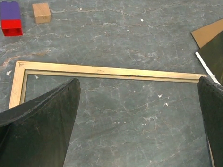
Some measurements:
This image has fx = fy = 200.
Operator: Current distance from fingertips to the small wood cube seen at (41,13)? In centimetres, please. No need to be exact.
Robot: 35 cm
